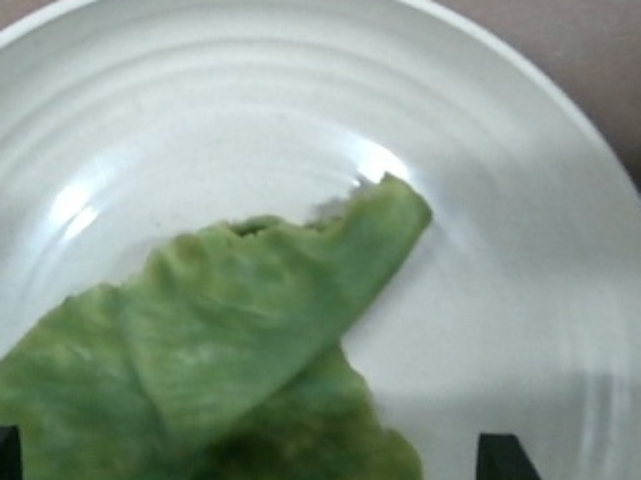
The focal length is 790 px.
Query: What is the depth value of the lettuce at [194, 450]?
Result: 182 millimeters
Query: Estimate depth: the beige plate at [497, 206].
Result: 182 millimeters
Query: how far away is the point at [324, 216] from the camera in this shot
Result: 183 millimeters
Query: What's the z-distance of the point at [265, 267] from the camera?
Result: 171 millimeters
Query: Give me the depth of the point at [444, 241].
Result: 185 millimeters
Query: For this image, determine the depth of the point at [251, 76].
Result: 176 millimeters
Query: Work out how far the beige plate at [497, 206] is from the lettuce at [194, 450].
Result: 88 millimeters
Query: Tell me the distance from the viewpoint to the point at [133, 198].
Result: 181 millimeters
